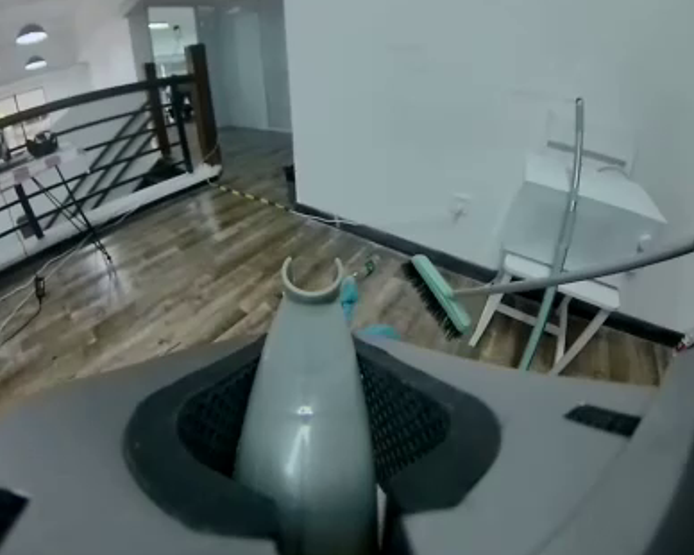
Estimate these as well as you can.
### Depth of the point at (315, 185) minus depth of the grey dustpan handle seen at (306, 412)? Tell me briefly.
Around 150.8cm deeper.

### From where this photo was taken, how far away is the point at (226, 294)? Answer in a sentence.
I'd say 123.0cm.

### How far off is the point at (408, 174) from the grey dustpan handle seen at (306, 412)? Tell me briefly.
Straight line: 129.4cm.

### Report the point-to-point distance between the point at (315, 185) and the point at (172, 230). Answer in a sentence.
I'd say 104.1cm.

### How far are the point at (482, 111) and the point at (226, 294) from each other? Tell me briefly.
Somewhere around 137.1cm.

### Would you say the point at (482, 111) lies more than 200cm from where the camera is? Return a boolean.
false

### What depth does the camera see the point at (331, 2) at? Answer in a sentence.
It's about 83.7cm away.

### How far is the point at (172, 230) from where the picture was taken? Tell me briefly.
Roughly 159.8cm from the viewpoint.

